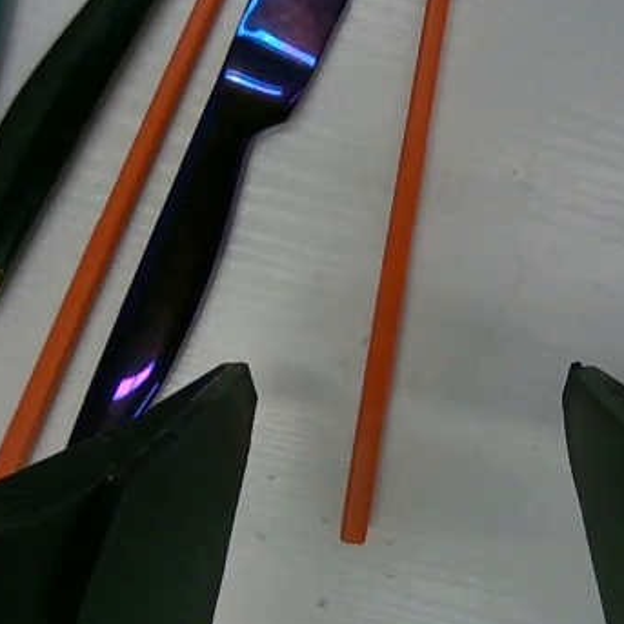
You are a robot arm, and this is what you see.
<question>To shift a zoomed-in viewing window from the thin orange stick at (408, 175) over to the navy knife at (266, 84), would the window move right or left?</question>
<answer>Left</answer>
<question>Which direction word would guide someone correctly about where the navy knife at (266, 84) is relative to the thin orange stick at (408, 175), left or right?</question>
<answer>Left</answer>
